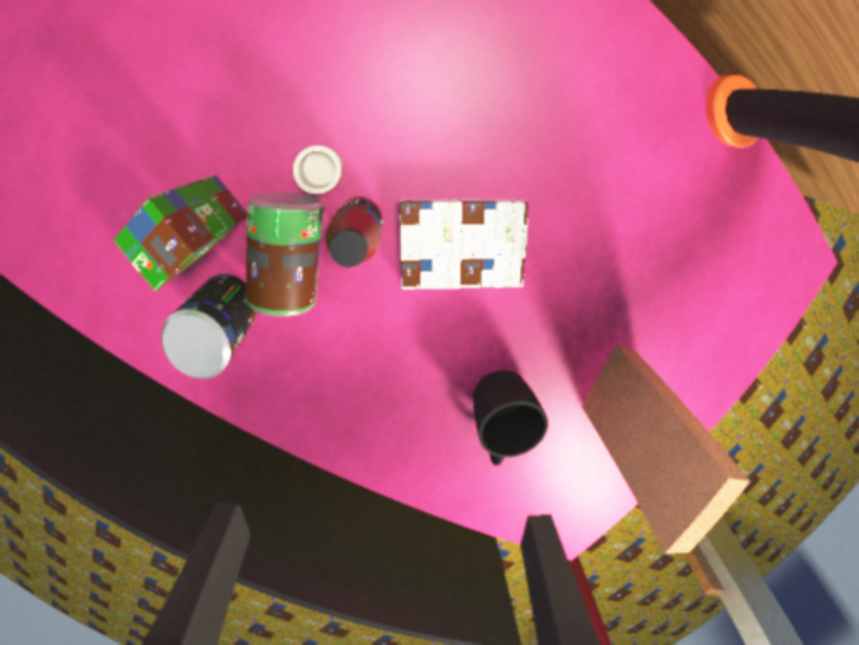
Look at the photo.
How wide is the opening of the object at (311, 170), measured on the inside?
1.5 inches
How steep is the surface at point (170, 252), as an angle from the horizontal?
0 deg
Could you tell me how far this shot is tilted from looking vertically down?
25 deg
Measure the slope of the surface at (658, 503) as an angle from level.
90 deg
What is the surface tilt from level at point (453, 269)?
0 deg
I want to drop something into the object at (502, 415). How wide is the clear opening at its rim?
2.9 inches
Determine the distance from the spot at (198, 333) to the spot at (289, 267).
4.1 inches
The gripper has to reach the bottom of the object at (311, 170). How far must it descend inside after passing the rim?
0.9 inches
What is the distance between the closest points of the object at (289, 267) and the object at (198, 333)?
0.3 inches
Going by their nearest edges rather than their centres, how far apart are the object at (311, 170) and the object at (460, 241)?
2.5 inches
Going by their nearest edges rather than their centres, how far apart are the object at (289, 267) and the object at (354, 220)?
0.4 inches
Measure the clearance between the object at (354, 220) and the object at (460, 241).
0.7 inches
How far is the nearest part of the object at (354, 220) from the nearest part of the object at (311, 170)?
0.8 inches
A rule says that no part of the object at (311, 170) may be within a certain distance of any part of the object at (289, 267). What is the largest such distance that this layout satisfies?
0.2 inches
